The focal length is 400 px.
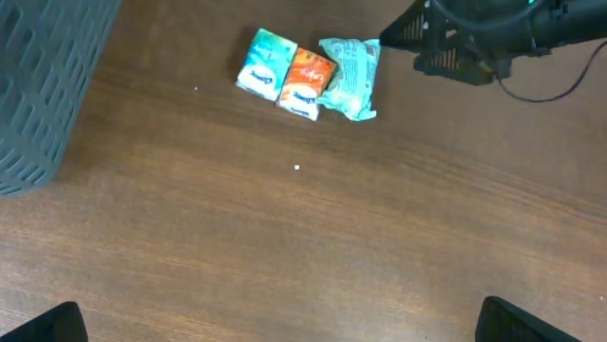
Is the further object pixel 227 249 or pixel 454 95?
pixel 454 95

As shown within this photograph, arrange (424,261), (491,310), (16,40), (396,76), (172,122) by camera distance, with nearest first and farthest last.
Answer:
(491,310) < (16,40) < (172,122) < (424,261) < (396,76)

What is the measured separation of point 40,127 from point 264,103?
0.240 meters

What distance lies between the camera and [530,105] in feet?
1.928

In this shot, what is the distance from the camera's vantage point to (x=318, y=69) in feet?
1.556

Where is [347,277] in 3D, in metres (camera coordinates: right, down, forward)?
(0.050, 0.123, 0.456)

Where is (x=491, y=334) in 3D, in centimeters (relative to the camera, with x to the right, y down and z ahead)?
(4.3, 3.7, 9.1)

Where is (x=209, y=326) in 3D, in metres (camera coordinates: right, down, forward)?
(-0.098, 0.163, 0.406)

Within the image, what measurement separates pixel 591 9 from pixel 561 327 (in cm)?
39.3

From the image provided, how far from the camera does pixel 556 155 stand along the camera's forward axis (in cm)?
57.5

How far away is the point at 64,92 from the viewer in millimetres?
361

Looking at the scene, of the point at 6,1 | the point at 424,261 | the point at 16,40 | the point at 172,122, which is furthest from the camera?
the point at 424,261

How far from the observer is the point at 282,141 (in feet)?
1.568

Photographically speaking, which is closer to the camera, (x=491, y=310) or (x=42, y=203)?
(x=491, y=310)

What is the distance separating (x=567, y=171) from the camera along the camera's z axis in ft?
1.878

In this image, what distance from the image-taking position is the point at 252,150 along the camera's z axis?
18.31 inches

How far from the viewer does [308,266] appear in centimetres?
44.7

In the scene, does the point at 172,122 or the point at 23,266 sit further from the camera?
the point at 172,122

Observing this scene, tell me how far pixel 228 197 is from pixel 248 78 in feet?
0.453

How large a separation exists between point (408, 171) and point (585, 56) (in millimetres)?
378

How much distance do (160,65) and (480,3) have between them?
34.1cm

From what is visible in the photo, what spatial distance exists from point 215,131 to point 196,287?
0.581 ft

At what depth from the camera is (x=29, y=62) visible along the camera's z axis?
0.925 ft
